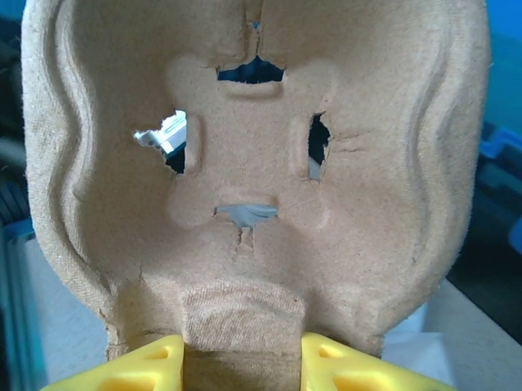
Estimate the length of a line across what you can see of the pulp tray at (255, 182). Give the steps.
True span ≈ 10.4 cm
Edge pixels: (33, 218), (468, 218)
Span in the image = 468 - 33 = 435 px
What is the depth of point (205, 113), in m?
0.117
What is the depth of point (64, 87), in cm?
8.1
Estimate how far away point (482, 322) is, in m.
0.624
